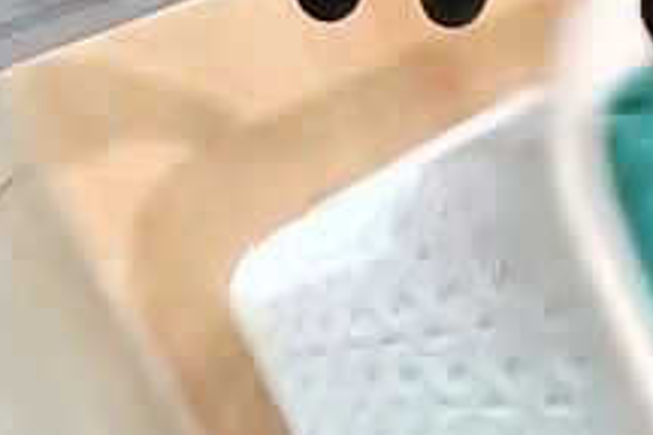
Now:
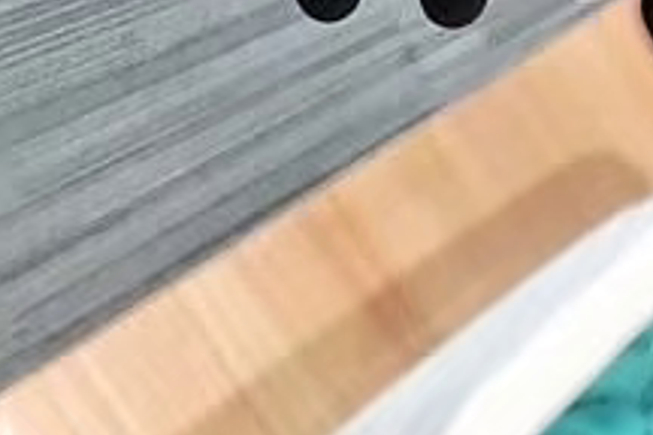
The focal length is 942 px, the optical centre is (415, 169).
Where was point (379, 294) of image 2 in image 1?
[421, 47]
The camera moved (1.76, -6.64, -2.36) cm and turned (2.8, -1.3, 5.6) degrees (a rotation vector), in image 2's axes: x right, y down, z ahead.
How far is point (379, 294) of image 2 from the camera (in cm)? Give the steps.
In image 1: (421, 47)
Lens distortion: small
Without the rotation = (421, 47) rotated by (-2.8, 1.3, -5.6) degrees = (433, 92)
Shift in y = 92 − 294 = -202 px
Pixels from centre = 92 − 169 = -77 px
Depth = (focal length × move down − pixels from centre × move ahead) ÷ shift = (942 × (-6.64) − (-77) × (-2.36)) ÷ (-202) = (-6254.88 − 181.72) ÷ (-202) = -6436.6 ÷ (-202) = 31.9 cm
